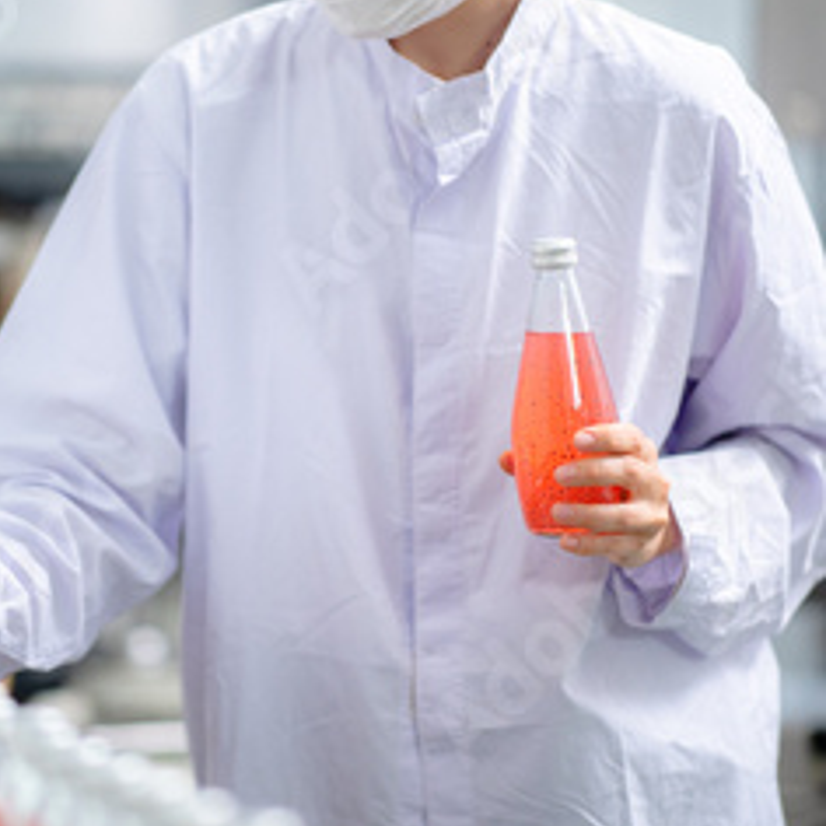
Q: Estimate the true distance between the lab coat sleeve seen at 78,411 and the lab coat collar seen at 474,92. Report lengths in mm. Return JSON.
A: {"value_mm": 381}
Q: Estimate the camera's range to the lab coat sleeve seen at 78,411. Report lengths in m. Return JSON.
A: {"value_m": 2.583}
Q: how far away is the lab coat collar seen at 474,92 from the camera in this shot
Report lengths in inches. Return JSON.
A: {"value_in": 99.9}
